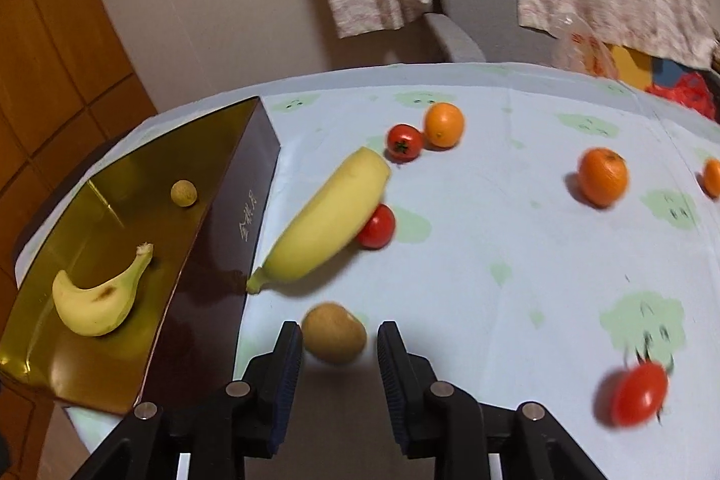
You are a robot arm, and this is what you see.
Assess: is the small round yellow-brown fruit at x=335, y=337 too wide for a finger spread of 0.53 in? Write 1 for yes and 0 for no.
1
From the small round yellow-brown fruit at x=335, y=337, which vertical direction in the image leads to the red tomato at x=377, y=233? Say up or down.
Up
